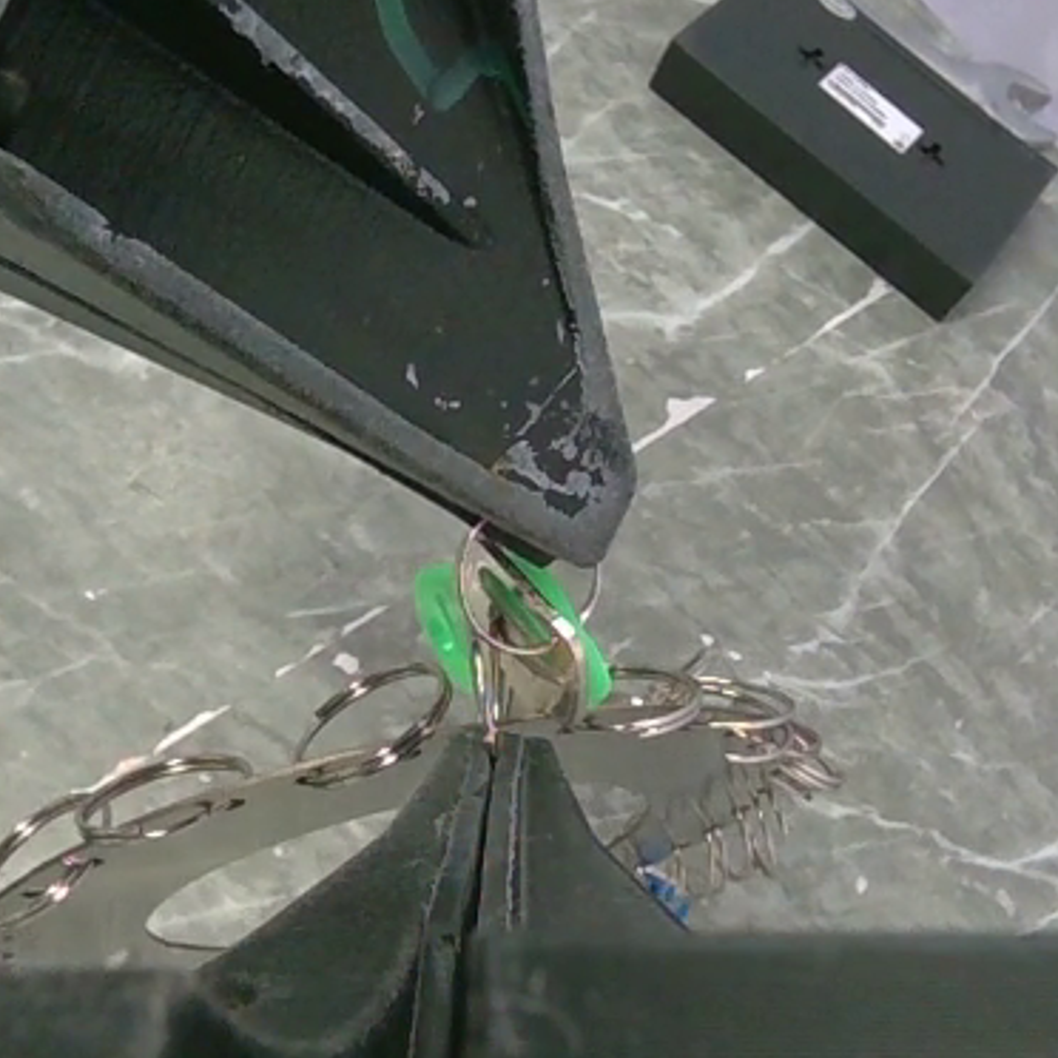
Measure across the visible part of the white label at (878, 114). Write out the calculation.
Actual size ~ 4.7 cm
Edge pixels: (827, 72), (913, 142)
Size in the image = sqrt((913 - 827)**2 + (142 - 72)**2) = 111 px
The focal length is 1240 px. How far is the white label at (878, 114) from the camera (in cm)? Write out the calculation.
Depth = focal length * actual size / size in the image = 1240 * 4.7 / 111 = 52.5 cm
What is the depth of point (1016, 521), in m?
0.48
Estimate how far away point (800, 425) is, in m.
0.47
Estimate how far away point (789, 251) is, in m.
0.51
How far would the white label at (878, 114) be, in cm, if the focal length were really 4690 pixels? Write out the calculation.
Depth = focal length * actual size / size in the image = 4690 * 4.7 / 111 = 198.6 cm
